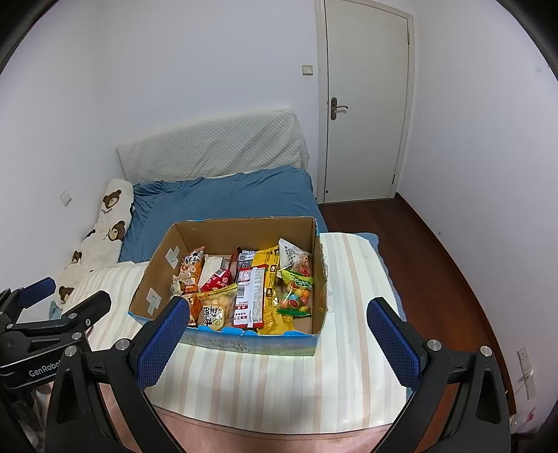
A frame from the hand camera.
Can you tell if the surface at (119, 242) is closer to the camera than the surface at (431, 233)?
Yes.
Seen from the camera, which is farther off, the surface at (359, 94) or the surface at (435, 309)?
The surface at (359, 94).
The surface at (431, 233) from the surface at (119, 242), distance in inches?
78.7 inches.
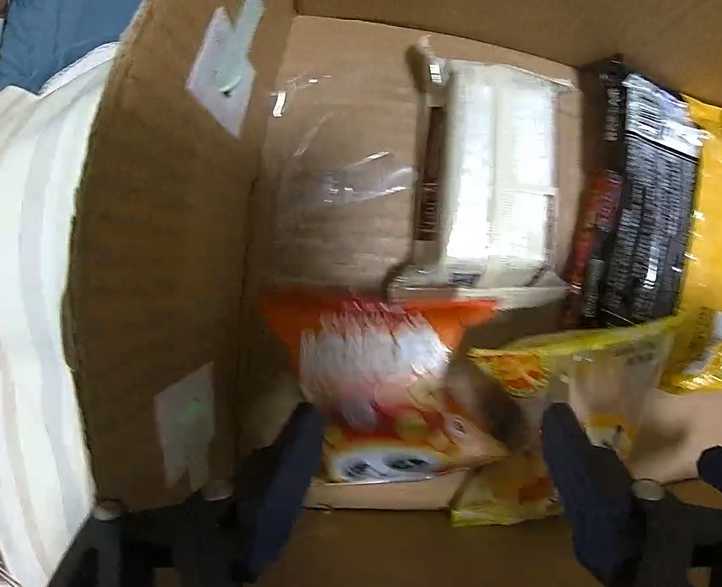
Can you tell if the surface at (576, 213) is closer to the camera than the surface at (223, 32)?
No.
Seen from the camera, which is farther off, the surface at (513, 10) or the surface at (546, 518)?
The surface at (546, 518).
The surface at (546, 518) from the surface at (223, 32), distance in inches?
8.2 inches.
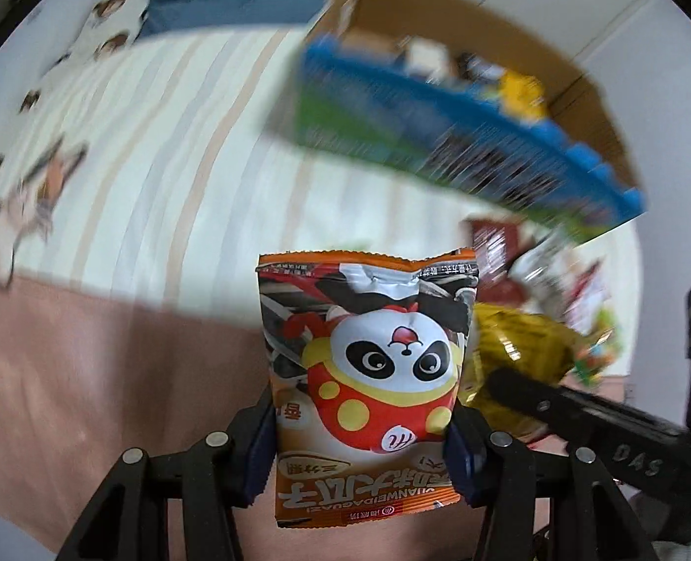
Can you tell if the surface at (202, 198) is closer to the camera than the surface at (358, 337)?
No.
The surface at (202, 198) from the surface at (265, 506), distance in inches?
8.2 inches.
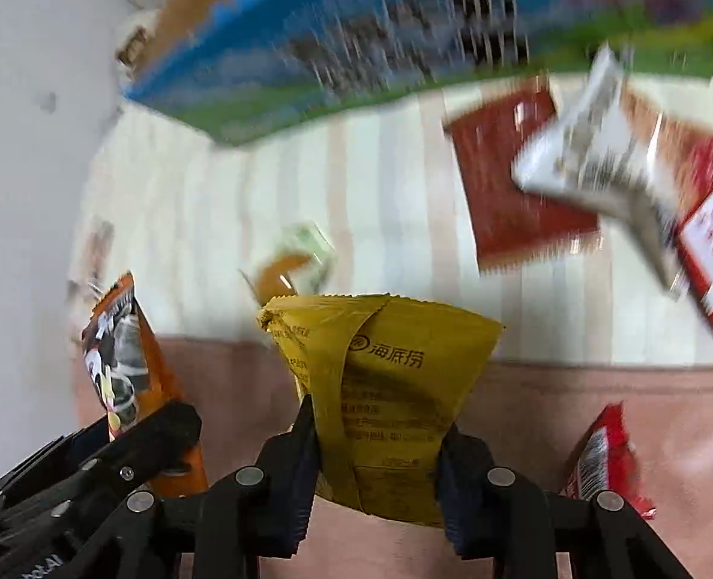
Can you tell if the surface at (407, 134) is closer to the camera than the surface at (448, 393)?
No.
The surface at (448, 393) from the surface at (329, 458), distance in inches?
1.6 inches.
